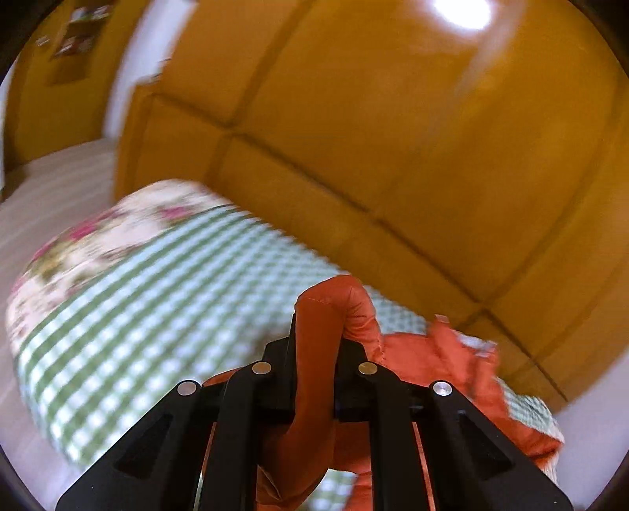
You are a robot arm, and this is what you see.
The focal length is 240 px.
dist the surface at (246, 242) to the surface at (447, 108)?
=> 18.5 in
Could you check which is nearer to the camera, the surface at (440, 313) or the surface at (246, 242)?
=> the surface at (246, 242)
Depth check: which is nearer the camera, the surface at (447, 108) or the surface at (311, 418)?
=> the surface at (311, 418)
